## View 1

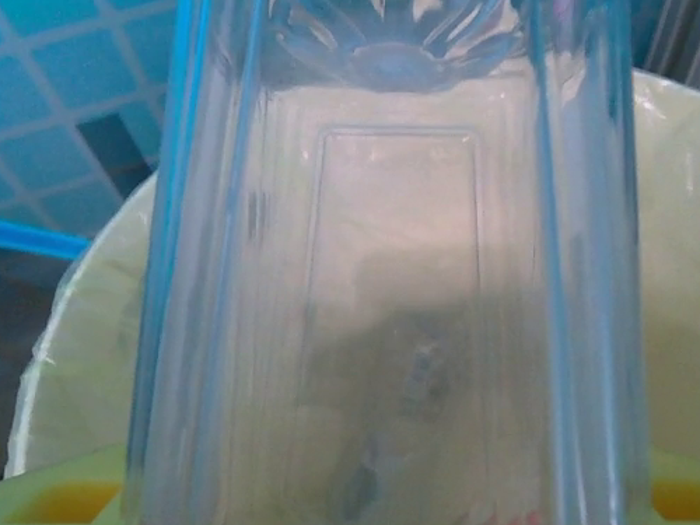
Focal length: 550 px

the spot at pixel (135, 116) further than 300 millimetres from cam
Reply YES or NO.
NO.

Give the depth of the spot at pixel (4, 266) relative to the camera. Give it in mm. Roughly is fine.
293

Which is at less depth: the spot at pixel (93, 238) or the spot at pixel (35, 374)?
spot at pixel (35, 374)

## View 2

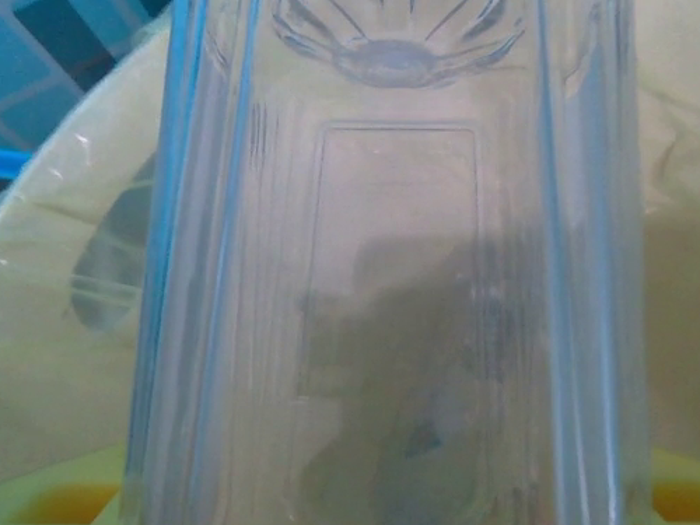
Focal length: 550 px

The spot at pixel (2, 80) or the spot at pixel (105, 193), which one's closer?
spot at pixel (105, 193)

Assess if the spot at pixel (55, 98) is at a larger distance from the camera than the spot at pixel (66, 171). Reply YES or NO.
YES.

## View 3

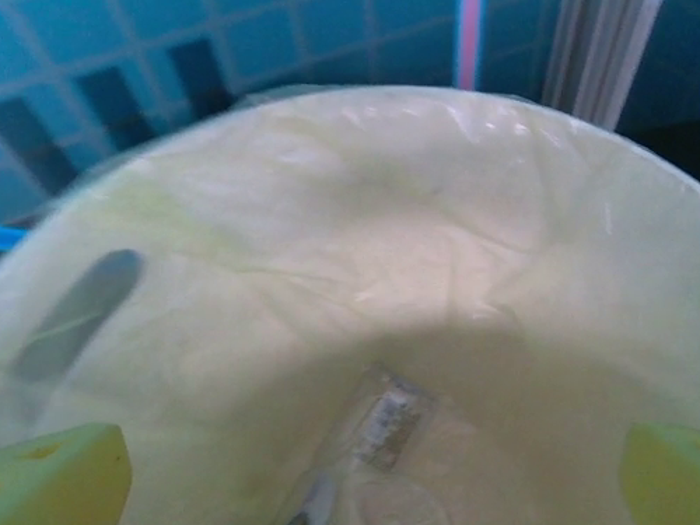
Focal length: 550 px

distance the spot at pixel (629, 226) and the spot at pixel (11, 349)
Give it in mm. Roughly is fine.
220

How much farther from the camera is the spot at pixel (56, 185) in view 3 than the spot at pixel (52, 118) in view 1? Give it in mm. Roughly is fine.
42

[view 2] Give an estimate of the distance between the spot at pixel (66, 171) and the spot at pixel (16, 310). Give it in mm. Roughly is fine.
42

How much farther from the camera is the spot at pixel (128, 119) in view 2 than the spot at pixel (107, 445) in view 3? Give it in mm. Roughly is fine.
82

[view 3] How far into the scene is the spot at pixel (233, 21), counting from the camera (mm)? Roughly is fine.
251

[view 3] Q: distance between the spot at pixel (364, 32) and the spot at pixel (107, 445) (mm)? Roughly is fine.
247

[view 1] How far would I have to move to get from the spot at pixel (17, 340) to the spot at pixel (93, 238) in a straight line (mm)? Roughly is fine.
97

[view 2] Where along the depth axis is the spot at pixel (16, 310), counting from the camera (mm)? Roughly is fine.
142

